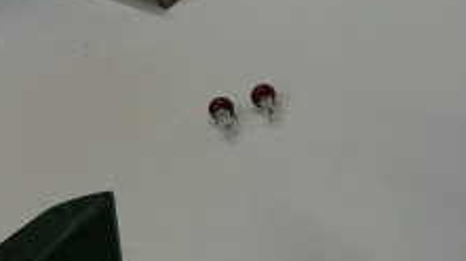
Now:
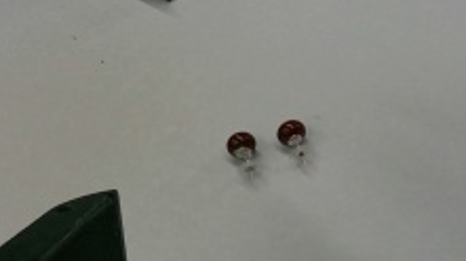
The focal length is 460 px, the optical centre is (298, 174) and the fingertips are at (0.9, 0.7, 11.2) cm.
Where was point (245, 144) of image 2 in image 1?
[224, 106]
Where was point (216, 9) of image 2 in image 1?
[206, 11]
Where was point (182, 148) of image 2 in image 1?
[173, 118]
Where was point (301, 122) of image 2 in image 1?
[271, 86]
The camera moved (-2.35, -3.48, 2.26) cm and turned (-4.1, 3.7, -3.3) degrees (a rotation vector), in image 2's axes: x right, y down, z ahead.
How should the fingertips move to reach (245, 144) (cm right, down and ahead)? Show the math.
In image 1: (224, 106)
Lens distortion: small
Corrected for the turn = (224, 106) rotated by (4.1, -3.7, 3.3) degrees = (197, 66)
Parallax in y = 66 - 144 = -78 px
Pixels from centre = 66 - 174 = -108 px
Depth = (focal length * move down - pixels from centre * move ahead) / parallax = (460 * (-3.48) - (-108) * 2.26) / (-78) = (-1600.8 - (-244.08)) / (-78) = -1356.72 / (-78) = 17.4 cm
Right of the camera = (x - centre x) * depth / focal length = (245 - 298) * 17.4 / 460 = -2.0 cm
Down from the camera = (y - centre y) * depth / focal length = (144 - 174) * 17.4 / 460 = -1.1 cm
Offset = (right, down, depth) - fingertips = (-2.0, -1.1, 17.4) - (0.9, 0.7, 11.2) = (-2.9, -1.8, 6.2) cm
Is that point where the fingertips would close? no
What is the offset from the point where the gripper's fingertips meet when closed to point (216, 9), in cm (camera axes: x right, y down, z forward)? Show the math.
In image 1: (206, 11)
Lens distortion: small
Corrected for the turn = (206, 11) rotated by (4.1, -3.7, 3.3) degrees = (182, -36)
Parallax in y = -36 - 9 = -45 px
Pixels from centre = -36 - 174 = -210 px
Depth = (focal length * move down - pixels from centre * move ahead) / parallax = (460 * (-3.48) - (-210) * 2.26) / (-45) = (-1600.8 - (-474.6)) / (-45) = -1126.2 / (-45) = 25.0 cm
Right of the camera = (x - centre x) * depth / focal length = (216 - 298) * 25.0 / 460 = -4.5 cm
Down from the camera = (y - centre y) * depth / focal length = (9 - 174) * 25.0 / 460 = -9.0 cm
Offset = (right, down, depth) - fingertips = (-4.5, -9.0, 25.0) - (0.9, 0.7, 11.2) = (-5.4, -9.7, 13.8) cm
Is that point where the fingertips would close? no
